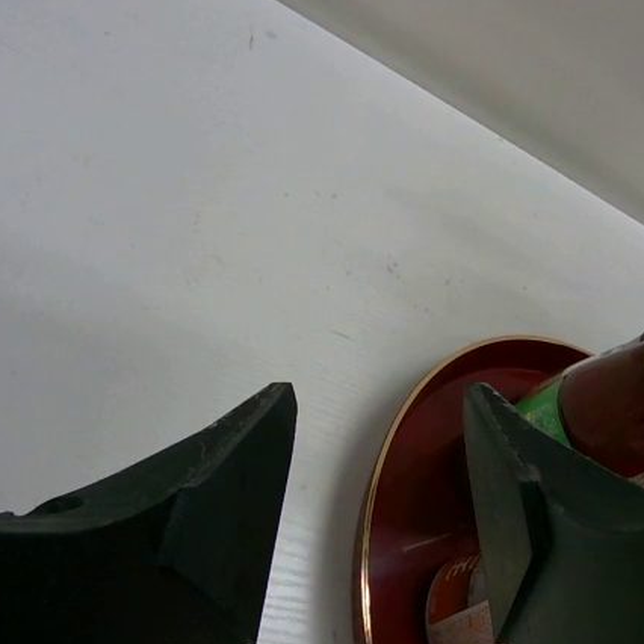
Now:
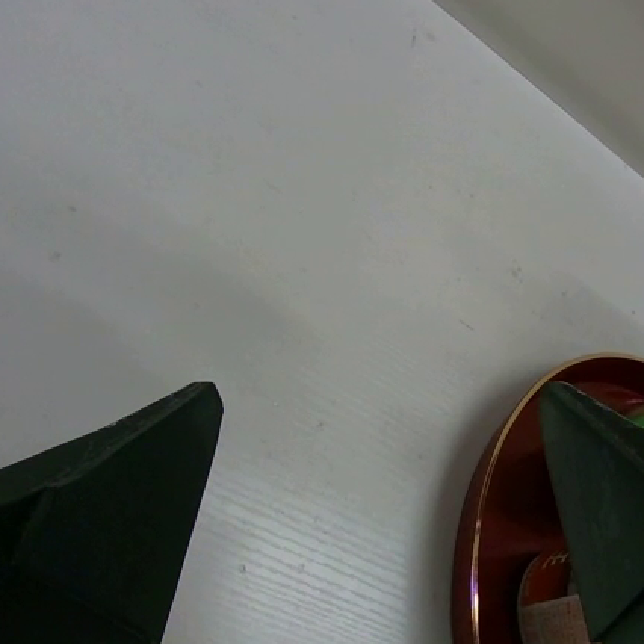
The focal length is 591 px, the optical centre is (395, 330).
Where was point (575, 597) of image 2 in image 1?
[478, 606]
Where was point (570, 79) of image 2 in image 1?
[429, 60]
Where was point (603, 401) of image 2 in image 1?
[501, 386]
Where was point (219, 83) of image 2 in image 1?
[20, 117]
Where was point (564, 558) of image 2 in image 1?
[465, 566]
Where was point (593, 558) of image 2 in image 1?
on the gripper
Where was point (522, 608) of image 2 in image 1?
[430, 626]
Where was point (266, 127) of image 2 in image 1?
[83, 158]
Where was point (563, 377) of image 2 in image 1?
[449, 371]
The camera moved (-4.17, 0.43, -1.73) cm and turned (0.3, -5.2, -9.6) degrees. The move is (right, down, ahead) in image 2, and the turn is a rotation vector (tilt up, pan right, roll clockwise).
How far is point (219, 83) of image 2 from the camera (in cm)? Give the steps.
Match in image 1: (20, 117)
Lens distortion: small
Without the rotation = (20, 117) rotated by (-0.3, 5.2, 9.6) degrees = (129, 78)
Parallax in x = 129 - 219 = -90 px
Pixels from centre = 129 - 395 = -266 px
Depth = (focal length * move right - pixels from centre * move ahead) / parallax = (591 * (-4.17) - (-266) * (-1.73)) / (-90) = (-2464.47 - 460.18) / (-90) = -2924.65 / (-90) = 32.5 cm
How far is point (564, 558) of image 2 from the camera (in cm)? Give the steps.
Match in image 1: (465, 566)
Lens distortion: small
Without the rotation = (465, 566) rotated by (-0.3, 5.2, 9.6) degrees = (479, 585)
Parallax in x = 479 - 564 = -85 px
Pixels from centre = 479 - 395 = 84 px
Depth = (focal length * move right - pixels from centre * move ahead) / parallax = (591 * (-4.17) - 84 * (-1.73)) / (-85) = (-2464.47 - (-145.32)) / (-85) = -2319.15 / (-85) = 27.3 cm
